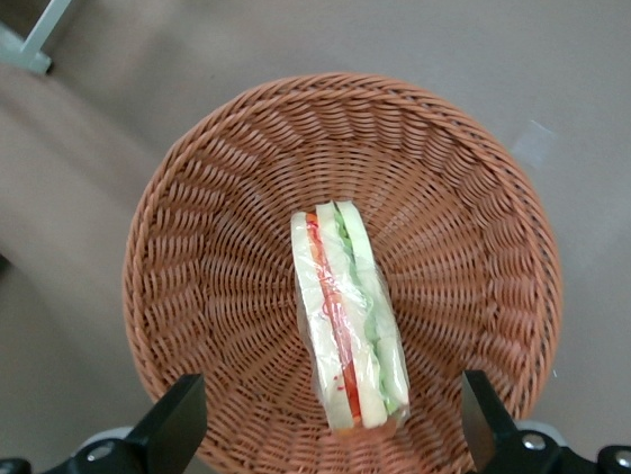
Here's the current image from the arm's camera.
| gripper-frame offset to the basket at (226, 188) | 9 cm to the left / 5 cm up / 18 cm forward |
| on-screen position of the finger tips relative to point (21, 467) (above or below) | above |
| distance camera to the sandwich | 25 cm |
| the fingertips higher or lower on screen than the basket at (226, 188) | lower |
